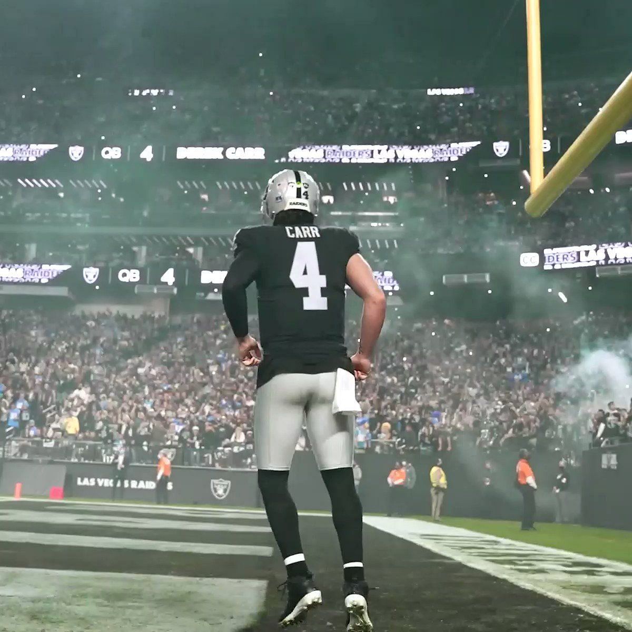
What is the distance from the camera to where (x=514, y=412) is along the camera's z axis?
21.7 m

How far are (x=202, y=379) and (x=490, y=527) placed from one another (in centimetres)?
1316

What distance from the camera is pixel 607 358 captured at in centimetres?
2483

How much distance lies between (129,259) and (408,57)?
18.1 meters

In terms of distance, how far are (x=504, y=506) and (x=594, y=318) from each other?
11419 mm

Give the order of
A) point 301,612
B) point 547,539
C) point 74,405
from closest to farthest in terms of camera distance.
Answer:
point 301,612 < point 547,539 < point 74,405

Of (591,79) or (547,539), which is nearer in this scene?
(547,539)

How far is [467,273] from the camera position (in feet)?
102

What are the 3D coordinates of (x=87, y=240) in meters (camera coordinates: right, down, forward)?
(-10.05, -3.30, 33.94)

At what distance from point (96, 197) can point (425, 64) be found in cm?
1828

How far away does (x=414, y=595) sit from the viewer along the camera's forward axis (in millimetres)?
4164

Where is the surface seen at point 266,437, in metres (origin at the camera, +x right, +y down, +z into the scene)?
(-0.23, 0.55, 3.53)

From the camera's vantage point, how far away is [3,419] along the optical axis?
22656mm

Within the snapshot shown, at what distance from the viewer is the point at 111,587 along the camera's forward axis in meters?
4.06

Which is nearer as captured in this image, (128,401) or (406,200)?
(128,401)

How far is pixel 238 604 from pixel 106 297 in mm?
30398

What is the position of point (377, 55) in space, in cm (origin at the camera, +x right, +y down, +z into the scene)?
(316, -1342, 3981)

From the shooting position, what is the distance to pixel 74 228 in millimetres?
33688

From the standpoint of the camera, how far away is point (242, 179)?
115 ft

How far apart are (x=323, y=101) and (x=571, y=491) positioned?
2380cm

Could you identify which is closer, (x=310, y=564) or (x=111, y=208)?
(x=310, y=564)

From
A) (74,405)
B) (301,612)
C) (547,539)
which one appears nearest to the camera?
(301,612)

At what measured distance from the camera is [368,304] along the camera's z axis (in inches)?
146
